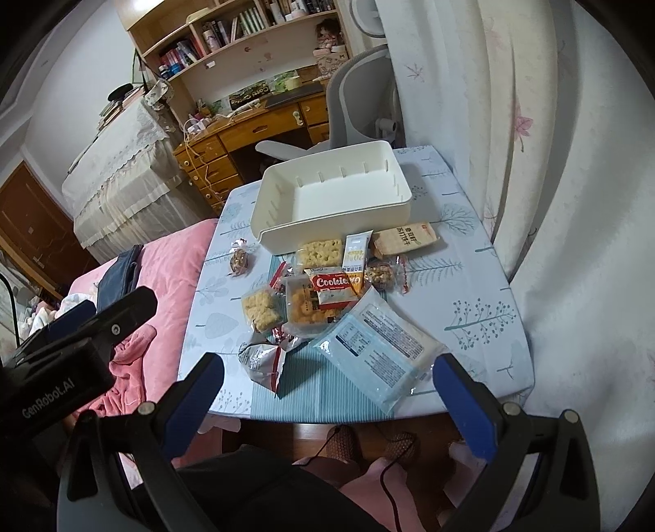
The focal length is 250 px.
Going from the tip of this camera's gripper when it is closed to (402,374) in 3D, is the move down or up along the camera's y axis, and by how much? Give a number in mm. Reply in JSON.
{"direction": "down", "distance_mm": 95}

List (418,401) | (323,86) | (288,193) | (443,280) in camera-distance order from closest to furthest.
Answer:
(418,401) < (443,280) < (288,193) < (323,86)

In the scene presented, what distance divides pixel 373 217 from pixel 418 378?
282 mm

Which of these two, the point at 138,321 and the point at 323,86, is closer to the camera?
the point at 138,321

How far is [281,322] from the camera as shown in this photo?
0.438 meters

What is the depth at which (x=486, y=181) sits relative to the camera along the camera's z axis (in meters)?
0.363

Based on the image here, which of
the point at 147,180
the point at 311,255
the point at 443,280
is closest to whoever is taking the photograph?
the point at 443,280

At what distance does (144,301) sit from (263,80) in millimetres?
1871

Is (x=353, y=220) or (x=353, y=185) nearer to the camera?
(x=353, y=220)

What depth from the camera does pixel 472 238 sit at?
430mm

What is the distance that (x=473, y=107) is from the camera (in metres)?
0.291

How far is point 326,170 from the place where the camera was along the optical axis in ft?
1.985

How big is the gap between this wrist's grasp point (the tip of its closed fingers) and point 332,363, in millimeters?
241

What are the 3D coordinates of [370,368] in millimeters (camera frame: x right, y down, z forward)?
(60, 123, 334)

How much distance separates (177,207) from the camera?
1.437 m

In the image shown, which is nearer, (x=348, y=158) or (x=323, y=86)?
(x=348, y=158)

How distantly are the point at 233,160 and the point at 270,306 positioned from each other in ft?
4.143

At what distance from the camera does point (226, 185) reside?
1.450 metres

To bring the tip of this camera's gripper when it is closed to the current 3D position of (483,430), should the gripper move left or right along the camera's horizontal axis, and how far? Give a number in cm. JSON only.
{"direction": "right", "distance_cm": 5.1}

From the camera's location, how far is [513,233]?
0.316m

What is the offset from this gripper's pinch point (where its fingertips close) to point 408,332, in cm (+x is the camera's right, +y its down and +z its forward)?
(11.8, 4.0, 22.1)

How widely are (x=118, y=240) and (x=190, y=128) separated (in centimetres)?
111.8

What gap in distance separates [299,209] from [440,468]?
0.990m

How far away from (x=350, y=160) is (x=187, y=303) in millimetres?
664

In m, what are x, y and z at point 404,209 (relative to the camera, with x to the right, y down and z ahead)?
(0.136, -0.127, 0.417)

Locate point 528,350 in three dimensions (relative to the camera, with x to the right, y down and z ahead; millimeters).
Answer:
(321, 112, 295)

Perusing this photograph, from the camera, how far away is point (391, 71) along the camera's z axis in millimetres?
654
